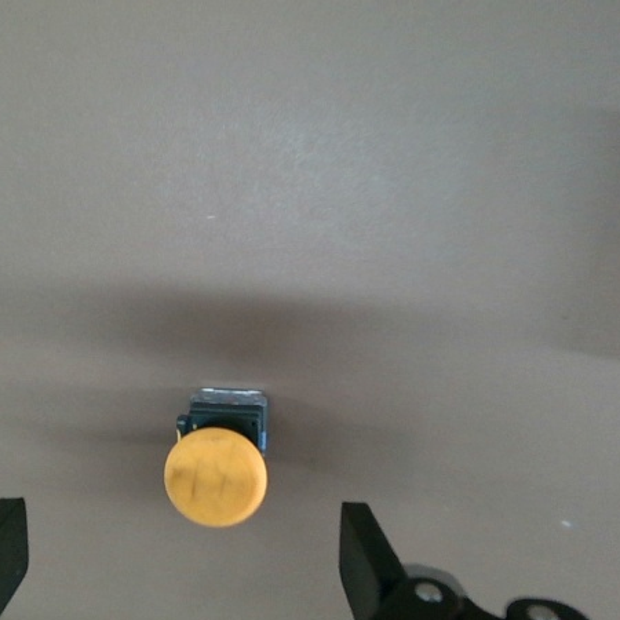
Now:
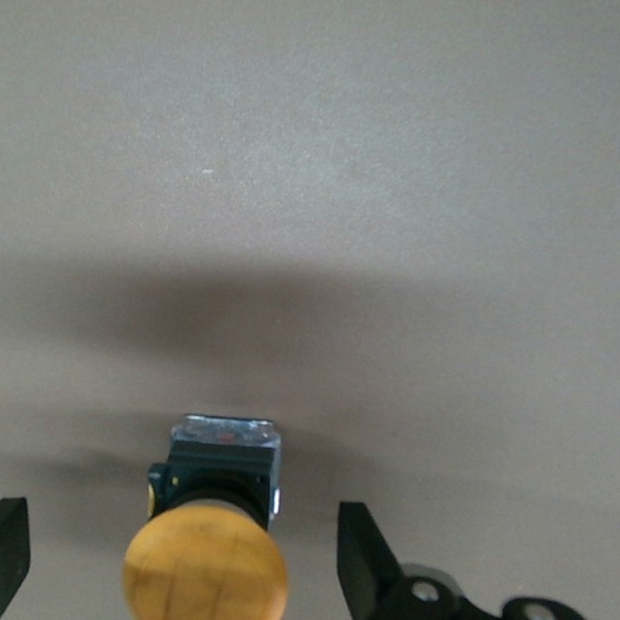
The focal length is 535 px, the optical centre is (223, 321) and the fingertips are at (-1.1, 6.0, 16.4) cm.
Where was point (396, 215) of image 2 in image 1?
[342, 243]
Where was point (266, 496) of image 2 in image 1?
[256, 434]
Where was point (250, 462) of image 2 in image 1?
[244, 413]
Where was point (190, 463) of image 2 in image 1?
[204, 415]
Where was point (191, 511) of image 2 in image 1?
[205, 431]
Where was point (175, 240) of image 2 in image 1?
[190, 264]
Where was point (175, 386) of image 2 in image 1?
[191, 369]
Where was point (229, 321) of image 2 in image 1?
[228, 322]
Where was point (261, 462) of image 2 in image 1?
[252, 413]
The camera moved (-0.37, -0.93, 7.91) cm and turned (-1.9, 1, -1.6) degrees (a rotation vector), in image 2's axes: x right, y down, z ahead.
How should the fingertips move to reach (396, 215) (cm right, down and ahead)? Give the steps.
Match in image 1: (342, 243)
Lens distortion: small
With the camera's turn undone = (342, 243) rotated by (1.9, -1, 1.6) degrees = (335, 228)
Disparity in x = 335 - 396 = -61 px
Pixels from centre = 335 - 223 = 112 px
Depth = (focal length * move right - pixels from centre * move ahead) / disparity = (535 * (-0.37) - 112 * 7.91) / (-61) = (-197.95 - 885.92) / (-61) = -1083.87 / (-61) = 17.8 cm
Right of the camera = (x - centre x) * depth / focal length = (396 - 223) * 17.8 / 535 = 5.8 cm
Down from the camera = (y - centre y) * depth / focal length = (215 - 321) * 17.8 / 535 = -3.5 cm
From the fingertips = (right, down, depth) - fingertips = (5.8, -3.5, 17.8) - (-1.1, 6.0, 16.4) = (6.9, -9.5, 1.4) cm
Would closing now pinch that exact spot? no
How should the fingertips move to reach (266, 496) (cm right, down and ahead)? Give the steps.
Match in image 1: (256, 434)
Lens distortion: small
With the camera's turn undone = (256, 434) rotated by (1.9, -1, 1.6) degrees = (244, 416)
Disparity in y = 416 - 496 = -80 px
Pixels from centre = 416 - 321 = 95 px
Depth = (focal length * move down - pixels from centre * move ahead) / disparity = (535 * (-0.93) - 95 * 7.91) / (-80) = (-497.55 - 751.45) / (-80) = -1249 / (-80) = 15.6 cm
Right of the camera = (x - centre x) * depth / focal length = (266 - 223) * 15.6 / 535 = 1.3 cm
Down from the camera = (y - centre y) * depth / focal length = (496 - 321) * 15.6 / 535 = 5.1 cm
From the fingertips = (right, down, depth) - fingertips = (1.3, 5.1, 15.6) - (-1.1, 6.0, 16.4) = (2.4, -0.9, -0.8) cm
Would closing now pinch that exact spot? maybe
